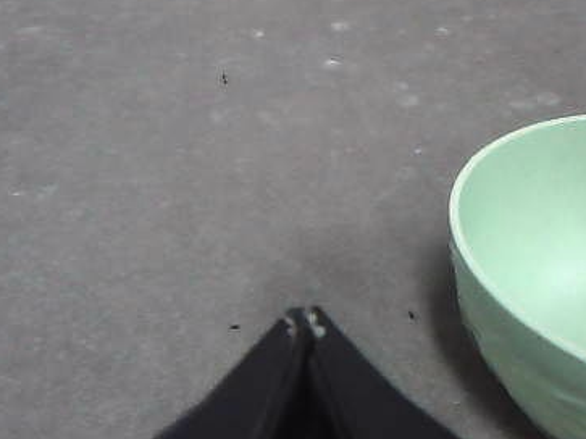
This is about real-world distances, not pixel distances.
- pixel (430,133) / pixel (223,167) distance: 4.9 inches
- more remote of pixel (196,99) and pixel (73,383): pixel (196,99)
- pixel (465,79) camera distance: 19.4 inches
- pixel (55,260)/pixel (223,167) closer to camera: pixel (55,260)
- camera depth of pixel (430,133): 17.0 inches
- pixel (412,426) depth (from camera): 3.5 inches
